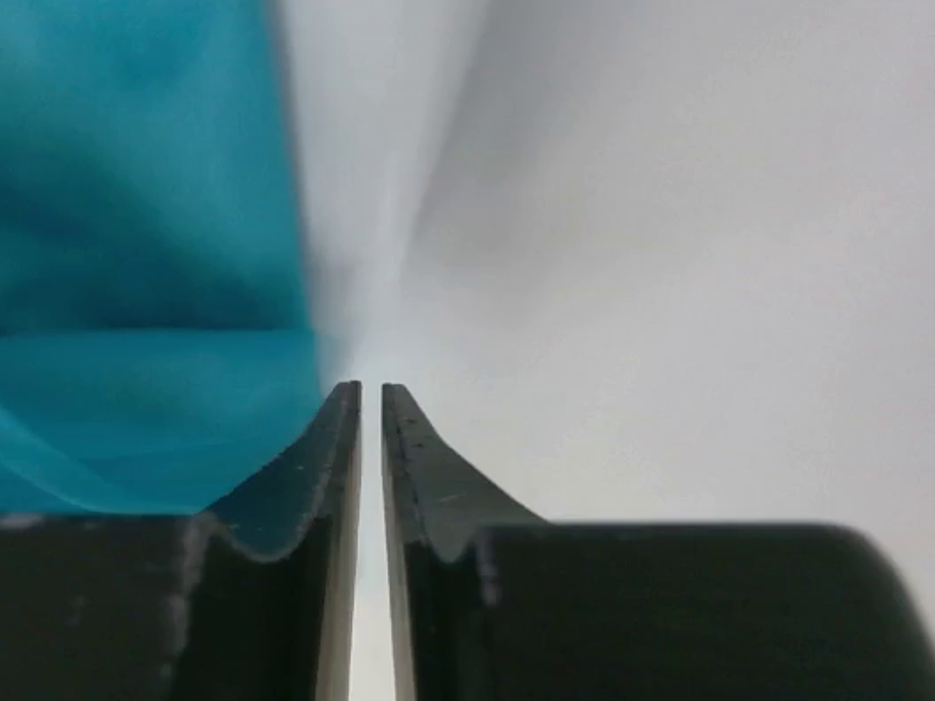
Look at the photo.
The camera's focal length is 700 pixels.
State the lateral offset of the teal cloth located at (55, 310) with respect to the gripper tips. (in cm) Left 8.8cm
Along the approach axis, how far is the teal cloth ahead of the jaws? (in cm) 3.8cm
